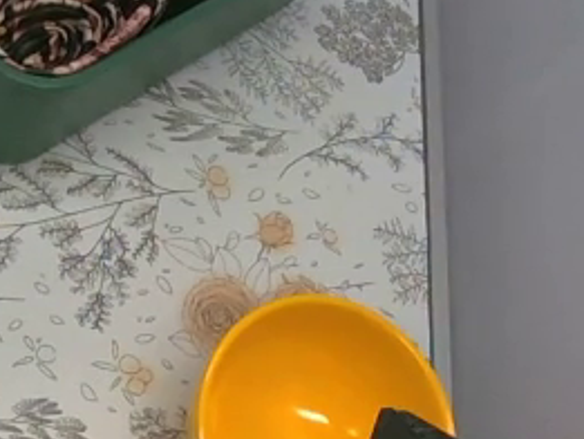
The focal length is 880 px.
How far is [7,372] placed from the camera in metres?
0.343

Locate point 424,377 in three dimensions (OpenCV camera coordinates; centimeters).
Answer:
(5.2, 6.4, 36.1)

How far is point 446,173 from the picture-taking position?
54.7 cm

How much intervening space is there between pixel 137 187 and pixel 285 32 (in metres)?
0.133

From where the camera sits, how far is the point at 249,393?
0.361 meters

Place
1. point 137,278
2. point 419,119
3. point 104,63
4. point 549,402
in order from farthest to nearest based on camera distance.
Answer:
point 419,119 → point 549,402 → point 137,278 → point 104,63

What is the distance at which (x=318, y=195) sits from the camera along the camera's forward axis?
1.488 feet

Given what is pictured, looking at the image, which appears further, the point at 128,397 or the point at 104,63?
the point at 128,397

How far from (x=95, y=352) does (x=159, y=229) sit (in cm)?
6.8

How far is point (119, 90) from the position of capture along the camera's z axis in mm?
375

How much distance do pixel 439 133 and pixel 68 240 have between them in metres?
0.234

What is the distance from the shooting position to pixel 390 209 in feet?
1.548

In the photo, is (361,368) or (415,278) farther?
(415,278)

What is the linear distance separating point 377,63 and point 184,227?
0.162 m

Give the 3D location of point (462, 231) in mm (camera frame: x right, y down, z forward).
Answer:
(93, 8, 520)

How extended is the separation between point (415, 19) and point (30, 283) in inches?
11.25

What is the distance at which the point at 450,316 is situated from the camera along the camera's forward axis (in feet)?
1.655

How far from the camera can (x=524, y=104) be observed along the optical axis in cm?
50.4

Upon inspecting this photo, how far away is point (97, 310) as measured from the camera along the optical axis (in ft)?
1.223

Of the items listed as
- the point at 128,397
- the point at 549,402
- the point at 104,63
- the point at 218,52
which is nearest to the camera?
the point at 104,63

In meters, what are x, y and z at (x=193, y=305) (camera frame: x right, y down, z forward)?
(-0.045, 0.039, 0.396)

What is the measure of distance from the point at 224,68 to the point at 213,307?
0.425 feet

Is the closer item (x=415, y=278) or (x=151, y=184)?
(x=151, y=184)
